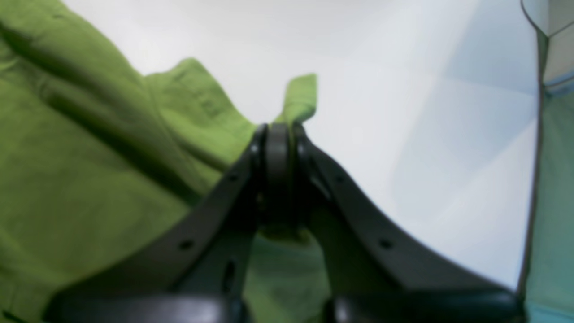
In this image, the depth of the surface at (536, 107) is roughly 295 millimetres.
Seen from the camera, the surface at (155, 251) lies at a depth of 56 millimetres.
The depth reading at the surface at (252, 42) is 232 millimetres.
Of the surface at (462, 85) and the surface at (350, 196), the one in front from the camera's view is the surface at (350, 196).
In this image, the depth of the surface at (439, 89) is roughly 266 millimetres.
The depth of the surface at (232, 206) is 73 millimetres.
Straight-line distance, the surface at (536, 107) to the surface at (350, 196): 368 millimetres.
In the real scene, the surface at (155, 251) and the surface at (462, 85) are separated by 332 millimetres, point to point.
